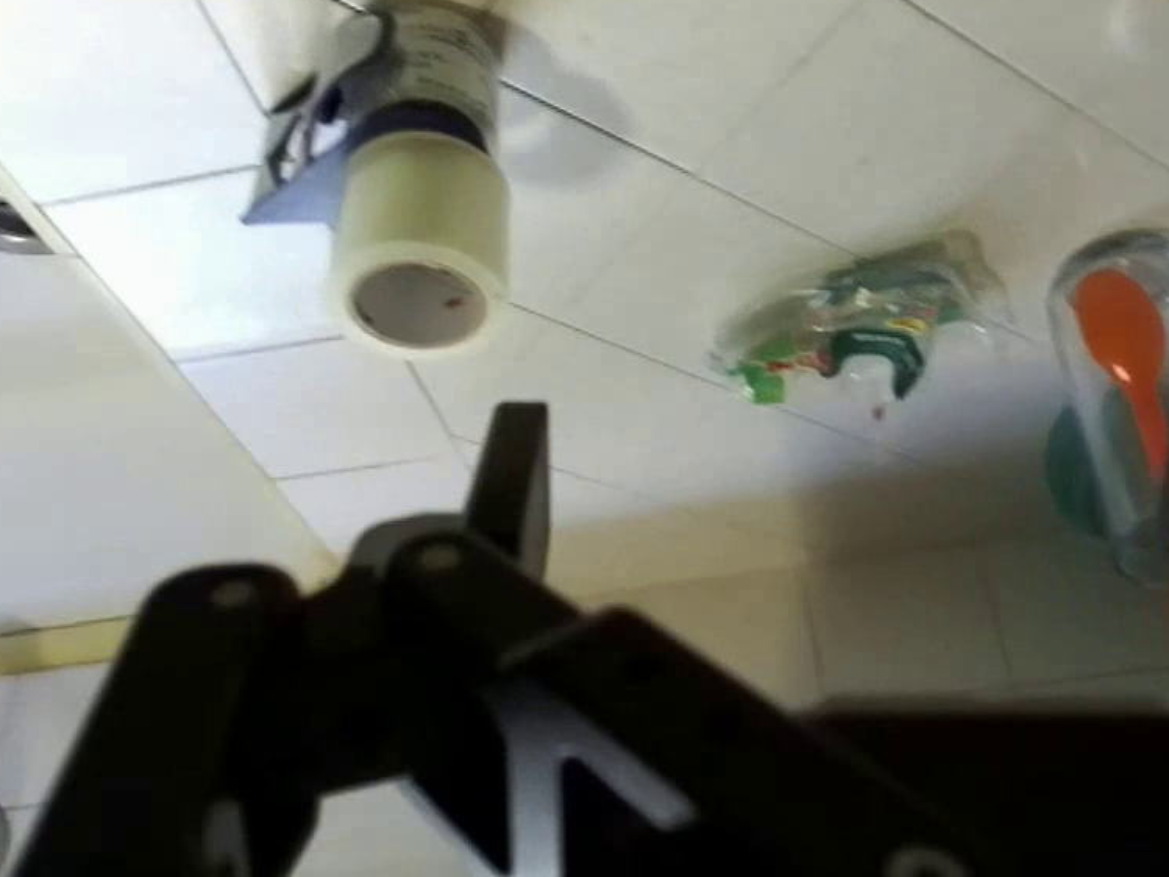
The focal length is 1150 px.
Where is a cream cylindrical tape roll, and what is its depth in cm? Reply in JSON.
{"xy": [420, 231], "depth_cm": 34.5}
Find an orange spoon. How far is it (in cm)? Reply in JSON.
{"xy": [1121, 325], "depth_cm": 49.5}
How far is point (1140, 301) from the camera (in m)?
0.502
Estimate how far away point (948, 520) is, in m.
0.700
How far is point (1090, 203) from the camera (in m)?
0.493
